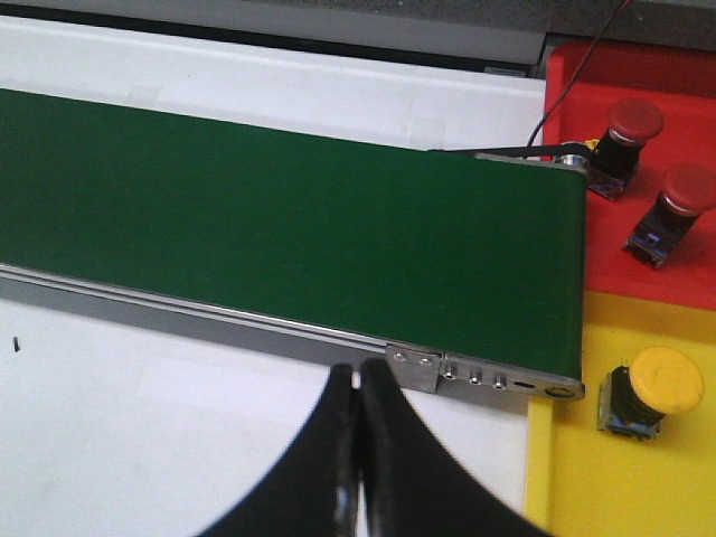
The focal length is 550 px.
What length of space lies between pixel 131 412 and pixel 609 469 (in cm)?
31.4

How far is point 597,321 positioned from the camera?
0.392m

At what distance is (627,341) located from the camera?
38.6cm

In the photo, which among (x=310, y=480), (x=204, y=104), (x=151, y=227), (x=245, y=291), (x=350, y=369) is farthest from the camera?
(x=204, y=104)

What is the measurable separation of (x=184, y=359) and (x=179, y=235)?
9.4 centimetres

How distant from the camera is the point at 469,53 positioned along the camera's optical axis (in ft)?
1.731

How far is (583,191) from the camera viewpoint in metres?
0.371

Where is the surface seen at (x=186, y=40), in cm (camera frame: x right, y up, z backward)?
(-17.5, 22.3, -57.6)

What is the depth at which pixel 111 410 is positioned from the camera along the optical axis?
38.2cm

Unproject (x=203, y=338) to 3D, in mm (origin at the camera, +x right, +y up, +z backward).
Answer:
(-112, -61, -407)

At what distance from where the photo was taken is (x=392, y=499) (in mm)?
68

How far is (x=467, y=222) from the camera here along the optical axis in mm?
363

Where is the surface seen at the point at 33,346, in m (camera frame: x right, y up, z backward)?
(-0.237, -0.067, -0.410)

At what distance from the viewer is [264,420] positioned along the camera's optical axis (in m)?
0.374

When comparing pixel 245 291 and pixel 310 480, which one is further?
pixel 245 291

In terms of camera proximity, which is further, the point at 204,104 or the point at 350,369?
the point at 204,104

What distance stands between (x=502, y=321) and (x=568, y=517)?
124 millimetres

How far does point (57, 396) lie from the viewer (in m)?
0.389

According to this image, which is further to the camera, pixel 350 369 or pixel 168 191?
pixel 168 191

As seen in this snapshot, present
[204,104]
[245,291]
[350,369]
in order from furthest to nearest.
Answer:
[204,104] > [245,291] > [350,369]

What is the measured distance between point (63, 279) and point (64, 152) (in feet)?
0.358

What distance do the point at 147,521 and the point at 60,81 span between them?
1.414 ft

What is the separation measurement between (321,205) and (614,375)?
0.707 ft
